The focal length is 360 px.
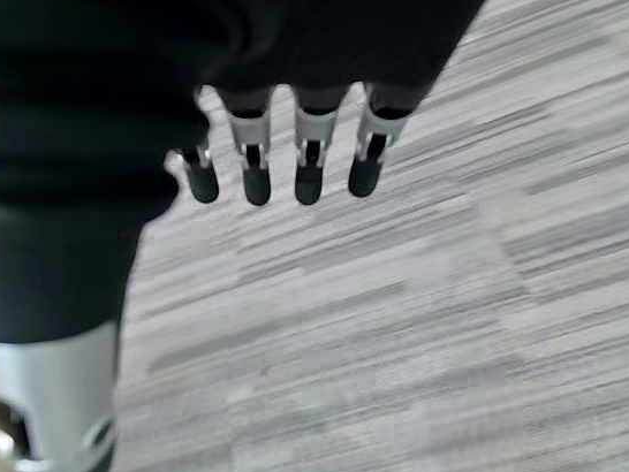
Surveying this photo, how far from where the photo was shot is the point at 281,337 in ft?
2.092

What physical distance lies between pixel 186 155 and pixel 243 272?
0.602 metres

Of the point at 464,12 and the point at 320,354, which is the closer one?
the point at 464,12

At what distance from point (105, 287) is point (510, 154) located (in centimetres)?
76.3

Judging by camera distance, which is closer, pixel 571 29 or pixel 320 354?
pixel 320 354

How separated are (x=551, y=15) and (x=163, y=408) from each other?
1110 millimetres

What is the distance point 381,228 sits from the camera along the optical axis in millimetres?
699

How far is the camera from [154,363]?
66.9 cm

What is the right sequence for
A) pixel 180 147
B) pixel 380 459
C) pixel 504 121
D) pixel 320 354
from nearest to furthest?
pixel 180 147 → pixel 380 459 → pixel 320 354 → pixel 504 121

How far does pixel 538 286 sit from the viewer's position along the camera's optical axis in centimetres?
57.3

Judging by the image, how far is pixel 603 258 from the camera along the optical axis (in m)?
0.568

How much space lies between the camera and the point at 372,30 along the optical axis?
76mm

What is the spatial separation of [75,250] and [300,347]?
0.599m

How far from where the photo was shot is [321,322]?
63.4cm

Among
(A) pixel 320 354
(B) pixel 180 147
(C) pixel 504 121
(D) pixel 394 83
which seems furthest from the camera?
(C) pixel 504 121

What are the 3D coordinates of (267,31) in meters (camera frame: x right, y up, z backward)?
(-0.009, 0.037, -0.067)

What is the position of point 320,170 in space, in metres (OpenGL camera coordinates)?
(0.003, 0.031, -0.176)

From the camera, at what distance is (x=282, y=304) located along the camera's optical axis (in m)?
0.671

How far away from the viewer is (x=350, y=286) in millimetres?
657

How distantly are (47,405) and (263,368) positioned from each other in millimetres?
596

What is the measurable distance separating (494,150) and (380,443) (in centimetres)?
54.8

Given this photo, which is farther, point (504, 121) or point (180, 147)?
point (504, 121)

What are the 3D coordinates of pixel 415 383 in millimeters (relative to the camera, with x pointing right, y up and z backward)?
(150, -222, -548)
